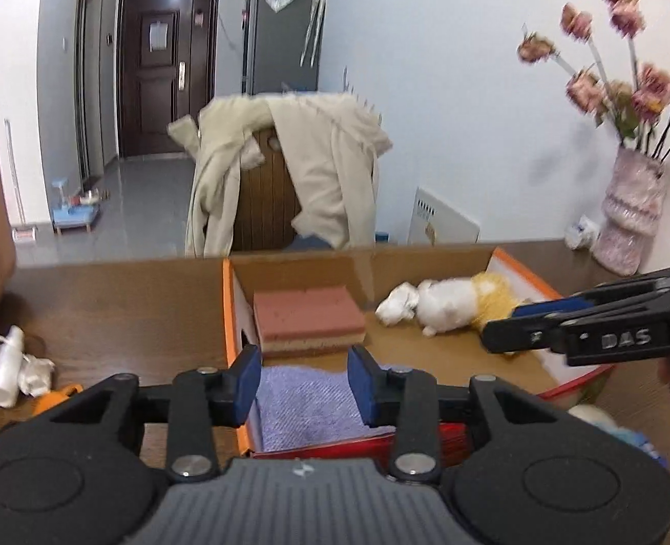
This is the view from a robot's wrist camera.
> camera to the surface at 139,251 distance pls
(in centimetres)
201.3
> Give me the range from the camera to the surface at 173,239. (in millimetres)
2196
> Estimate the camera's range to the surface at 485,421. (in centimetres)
7.7
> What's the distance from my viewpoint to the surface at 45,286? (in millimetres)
391
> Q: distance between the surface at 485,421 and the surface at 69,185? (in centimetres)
324.3
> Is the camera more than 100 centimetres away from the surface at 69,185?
Yes
